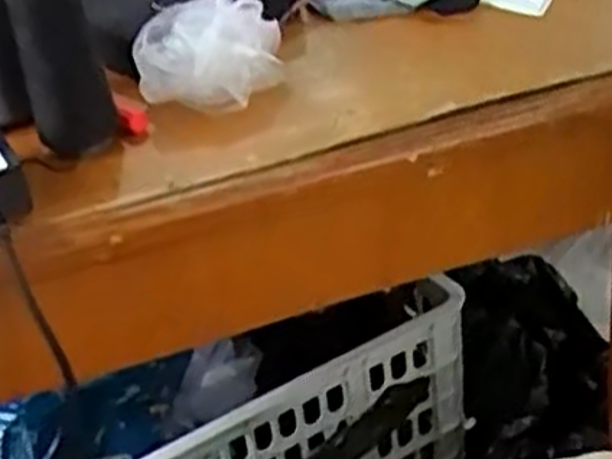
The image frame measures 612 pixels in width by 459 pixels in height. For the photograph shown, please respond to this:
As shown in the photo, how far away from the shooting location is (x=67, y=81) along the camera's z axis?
60.9 centimetres

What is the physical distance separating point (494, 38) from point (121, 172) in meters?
0.29

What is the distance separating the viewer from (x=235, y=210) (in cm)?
60.1

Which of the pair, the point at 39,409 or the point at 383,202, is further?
the point at 39,409

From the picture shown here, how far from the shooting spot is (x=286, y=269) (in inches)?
25.51

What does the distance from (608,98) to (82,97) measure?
0.32 metres

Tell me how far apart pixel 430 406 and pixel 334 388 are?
0.14 meters

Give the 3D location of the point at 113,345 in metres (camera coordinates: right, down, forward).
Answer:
(-0.115, 0.069, 0.617)

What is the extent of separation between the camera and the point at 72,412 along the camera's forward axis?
35.33 inches

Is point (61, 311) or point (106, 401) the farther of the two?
point (106, 401)

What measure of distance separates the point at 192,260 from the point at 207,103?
0.12 metres

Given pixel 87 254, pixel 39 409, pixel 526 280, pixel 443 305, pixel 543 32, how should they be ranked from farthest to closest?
pixel 526 280
pixel 443 305
pixel 39 409
pixel 543 32
pixel 87 254

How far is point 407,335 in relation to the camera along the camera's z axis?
95.8 centimetres

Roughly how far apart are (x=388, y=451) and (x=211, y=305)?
0.45 m

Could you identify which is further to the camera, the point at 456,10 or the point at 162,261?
the point at 456,10

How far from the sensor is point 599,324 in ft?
4.01

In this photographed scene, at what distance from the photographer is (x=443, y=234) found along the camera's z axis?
2.159ft

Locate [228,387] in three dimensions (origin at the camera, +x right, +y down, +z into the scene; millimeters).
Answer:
(-72, 148, 963)

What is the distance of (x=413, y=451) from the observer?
1036 millimetres

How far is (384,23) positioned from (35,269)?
34.0cm

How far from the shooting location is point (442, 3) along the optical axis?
770 mm

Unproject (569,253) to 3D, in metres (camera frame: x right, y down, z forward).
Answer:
(0.314, 0.028, 1.221)

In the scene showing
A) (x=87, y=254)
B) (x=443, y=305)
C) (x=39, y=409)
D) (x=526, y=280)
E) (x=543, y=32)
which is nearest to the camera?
(x=87, y=254)
